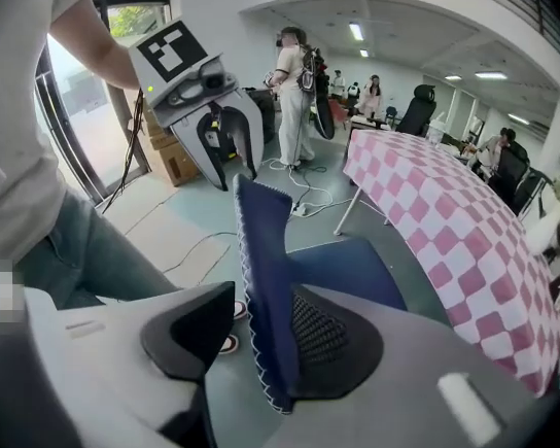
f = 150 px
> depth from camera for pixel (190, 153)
roughly 0.15 meters
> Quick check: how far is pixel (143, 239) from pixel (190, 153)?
roughly 1.38 meters
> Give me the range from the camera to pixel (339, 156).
roughly 2.22 meters
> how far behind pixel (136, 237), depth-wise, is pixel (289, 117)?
roughly 0.50 meters
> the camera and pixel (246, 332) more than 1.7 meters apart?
no
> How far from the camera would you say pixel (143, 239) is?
roughly 1.02 meters
